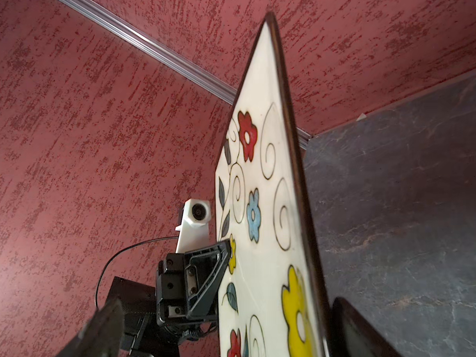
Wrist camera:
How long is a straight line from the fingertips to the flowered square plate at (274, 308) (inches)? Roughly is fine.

The gap is 2 in.

